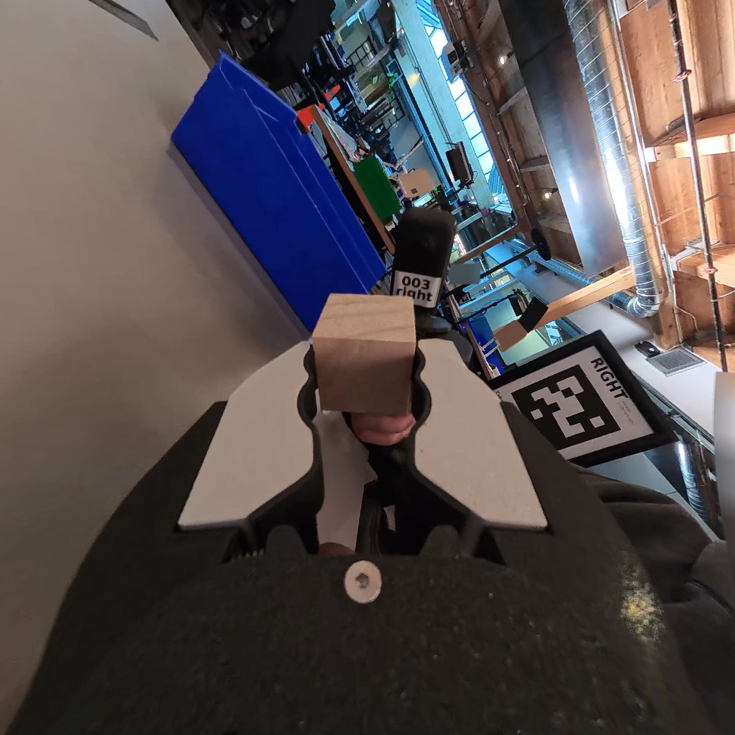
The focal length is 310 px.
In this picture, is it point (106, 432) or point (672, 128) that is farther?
point (672, 128)

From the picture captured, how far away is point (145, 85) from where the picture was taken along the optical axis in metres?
0.346

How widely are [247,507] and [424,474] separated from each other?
39mm

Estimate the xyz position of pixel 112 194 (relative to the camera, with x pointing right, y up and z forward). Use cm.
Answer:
(-20.2, 13.7, 24.4)

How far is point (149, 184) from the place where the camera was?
0.932 feet

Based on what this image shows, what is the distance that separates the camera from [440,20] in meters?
4.827

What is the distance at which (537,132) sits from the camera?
15.762 feet

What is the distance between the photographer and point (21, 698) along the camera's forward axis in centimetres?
11.2

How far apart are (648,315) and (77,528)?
4.997 meters

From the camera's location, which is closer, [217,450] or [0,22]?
[217,450]

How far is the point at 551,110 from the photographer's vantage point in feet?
10.609

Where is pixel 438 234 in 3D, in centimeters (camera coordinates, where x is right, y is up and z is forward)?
(5.4, 10.1, 23.4)

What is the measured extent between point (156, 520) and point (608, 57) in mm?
4091

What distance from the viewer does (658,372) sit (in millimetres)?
3762

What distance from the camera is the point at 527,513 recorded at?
0.206ft

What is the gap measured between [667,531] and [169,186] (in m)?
0.672

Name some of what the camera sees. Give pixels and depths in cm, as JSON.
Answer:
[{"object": "grey table", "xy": [98, 278], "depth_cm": 20.5}, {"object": "blue bin", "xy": [270, 198], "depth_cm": 34.9}]

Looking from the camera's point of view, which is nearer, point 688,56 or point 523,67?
point 688,56
